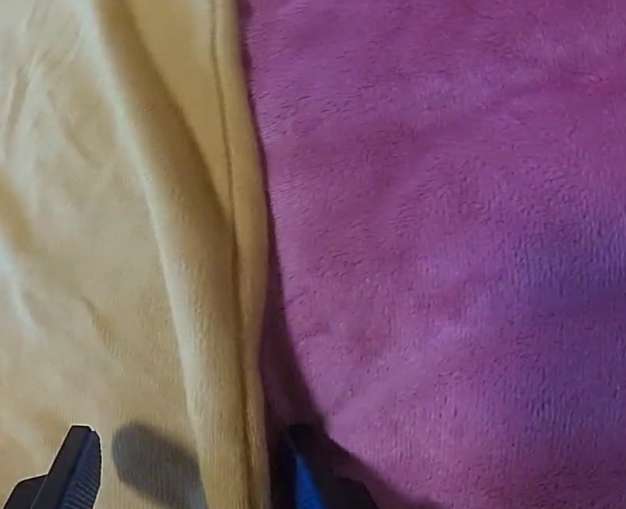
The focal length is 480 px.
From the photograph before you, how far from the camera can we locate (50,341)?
5.81 inches

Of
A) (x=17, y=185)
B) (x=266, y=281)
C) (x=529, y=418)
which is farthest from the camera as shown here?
(x=17, y=185)

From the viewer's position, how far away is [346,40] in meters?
0.123

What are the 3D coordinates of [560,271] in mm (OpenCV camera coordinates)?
(52, 2, 91)

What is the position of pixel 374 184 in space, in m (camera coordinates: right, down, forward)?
(0.015, -0.016, 0.112)

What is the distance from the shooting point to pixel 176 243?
4.71 inches

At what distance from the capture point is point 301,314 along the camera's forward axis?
11.4cm

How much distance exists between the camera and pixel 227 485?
0.333 feet

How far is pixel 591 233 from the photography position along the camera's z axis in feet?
0.294

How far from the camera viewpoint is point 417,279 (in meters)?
0.104

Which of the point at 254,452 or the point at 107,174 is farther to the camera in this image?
the point at 107,174

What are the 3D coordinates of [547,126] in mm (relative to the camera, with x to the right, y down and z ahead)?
(54, -29, 97)

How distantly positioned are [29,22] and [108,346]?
0.187 m

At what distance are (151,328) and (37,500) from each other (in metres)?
0.064

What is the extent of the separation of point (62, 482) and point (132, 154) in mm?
96

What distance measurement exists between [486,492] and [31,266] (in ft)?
0.542

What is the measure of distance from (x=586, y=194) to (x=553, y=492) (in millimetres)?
60

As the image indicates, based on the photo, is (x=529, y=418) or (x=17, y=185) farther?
(x=17, y=185)

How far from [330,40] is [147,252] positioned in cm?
8.1

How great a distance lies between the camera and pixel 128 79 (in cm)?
14.5

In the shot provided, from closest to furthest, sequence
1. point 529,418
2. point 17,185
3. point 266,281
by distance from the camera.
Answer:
point 529,418 < point 266,281 < point 17,185

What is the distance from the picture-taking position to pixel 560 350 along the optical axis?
88 millimetres
